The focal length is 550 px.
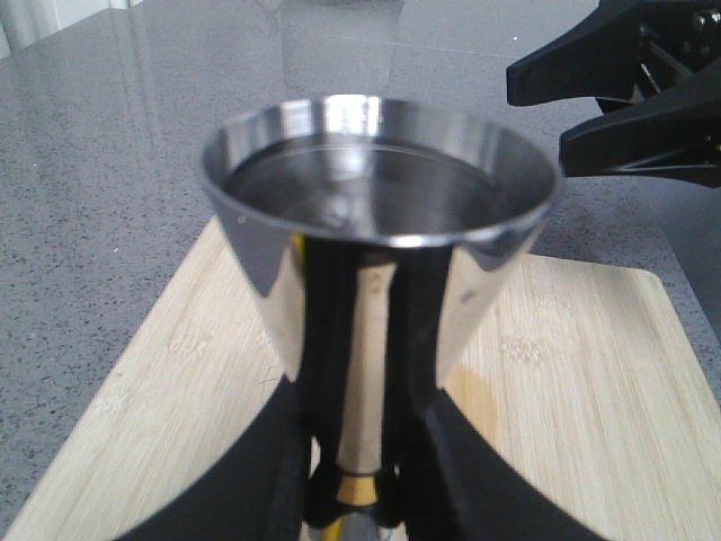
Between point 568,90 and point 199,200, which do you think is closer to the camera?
point 568,90

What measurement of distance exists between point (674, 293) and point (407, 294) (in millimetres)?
351

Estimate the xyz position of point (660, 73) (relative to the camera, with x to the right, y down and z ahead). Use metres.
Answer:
(0.150, -0.087, 0.281)

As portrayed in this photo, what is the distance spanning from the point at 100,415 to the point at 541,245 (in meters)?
0.288

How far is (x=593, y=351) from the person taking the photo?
282 millimetres

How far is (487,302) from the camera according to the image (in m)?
0.074

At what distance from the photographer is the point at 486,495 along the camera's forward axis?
0.070 meters

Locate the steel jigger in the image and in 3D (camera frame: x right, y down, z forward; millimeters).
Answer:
[376,191], at (3, -11, 108)

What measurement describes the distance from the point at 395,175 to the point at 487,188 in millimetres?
18

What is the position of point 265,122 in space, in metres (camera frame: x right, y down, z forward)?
(-0.017, -0.022, 0.096)

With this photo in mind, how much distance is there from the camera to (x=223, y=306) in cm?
28.5

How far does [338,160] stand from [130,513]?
16.2 centimetres

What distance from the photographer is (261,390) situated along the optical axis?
0.245 m

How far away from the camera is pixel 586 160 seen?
24.1cm

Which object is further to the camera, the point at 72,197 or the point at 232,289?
the point at 72,197

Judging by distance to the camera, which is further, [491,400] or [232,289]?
[232,289]

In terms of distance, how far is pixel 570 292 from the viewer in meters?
0.317

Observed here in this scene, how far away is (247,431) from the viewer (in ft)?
0.279
